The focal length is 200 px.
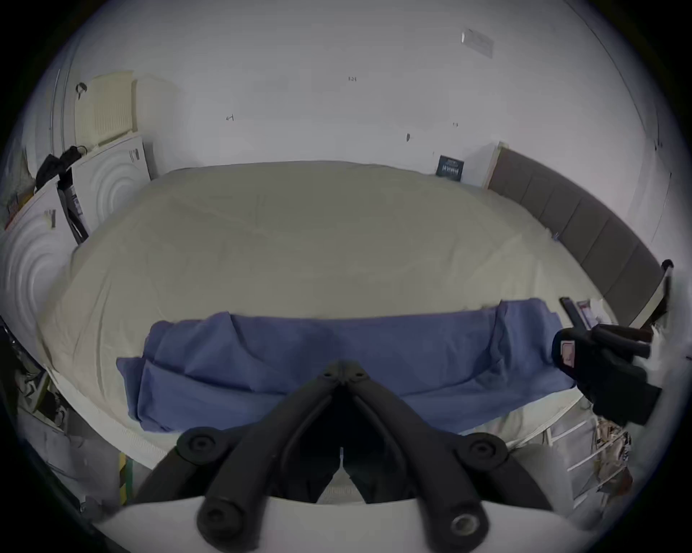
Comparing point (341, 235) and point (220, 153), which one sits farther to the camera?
point (220, 153)

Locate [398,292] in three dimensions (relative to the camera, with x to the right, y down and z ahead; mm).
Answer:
(80, 23, 306)

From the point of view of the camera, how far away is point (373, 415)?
0.220ft

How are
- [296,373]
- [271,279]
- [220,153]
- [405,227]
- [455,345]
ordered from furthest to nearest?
[220,153] > [405,227] > [271,279] > [455,345] > [296,373]

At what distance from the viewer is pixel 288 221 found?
0.42 metres

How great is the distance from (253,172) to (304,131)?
1.253 ft

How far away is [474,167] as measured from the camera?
1012 mm

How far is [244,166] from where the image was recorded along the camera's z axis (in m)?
0.84

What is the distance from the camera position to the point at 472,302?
30.7cm

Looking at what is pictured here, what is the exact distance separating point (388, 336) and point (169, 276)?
369 mm

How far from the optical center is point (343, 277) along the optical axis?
31.5 centimetres

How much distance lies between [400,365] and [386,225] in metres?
0.32

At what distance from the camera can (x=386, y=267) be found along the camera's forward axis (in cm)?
34.3

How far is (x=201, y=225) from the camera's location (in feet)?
1.27

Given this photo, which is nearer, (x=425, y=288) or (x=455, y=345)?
(x=455, y=345)

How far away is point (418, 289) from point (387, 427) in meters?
0.28

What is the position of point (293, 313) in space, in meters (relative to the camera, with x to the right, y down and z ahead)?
(-0.070, 0.047, 0.259)

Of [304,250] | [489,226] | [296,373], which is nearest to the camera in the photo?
[296,373]

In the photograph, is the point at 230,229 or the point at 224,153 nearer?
the point at 230,229

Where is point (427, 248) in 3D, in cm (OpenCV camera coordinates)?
(17.0, -6.1, 40.2)

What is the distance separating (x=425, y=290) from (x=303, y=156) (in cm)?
99.8

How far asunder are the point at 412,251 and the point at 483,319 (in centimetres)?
19.1

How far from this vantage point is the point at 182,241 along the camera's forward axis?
0.34m
